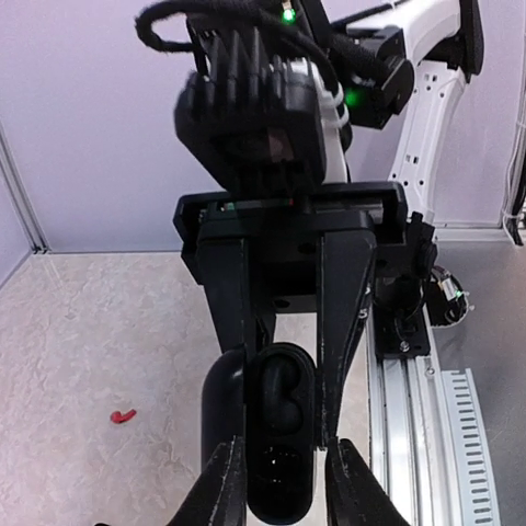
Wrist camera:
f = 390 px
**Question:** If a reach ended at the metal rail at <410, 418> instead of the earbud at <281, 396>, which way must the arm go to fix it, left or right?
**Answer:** Left

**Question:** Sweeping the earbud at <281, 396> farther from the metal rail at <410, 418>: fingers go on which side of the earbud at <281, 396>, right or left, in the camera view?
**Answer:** Right

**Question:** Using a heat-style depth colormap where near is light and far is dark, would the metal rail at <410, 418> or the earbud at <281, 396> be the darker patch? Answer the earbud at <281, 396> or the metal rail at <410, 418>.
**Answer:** The metal rail

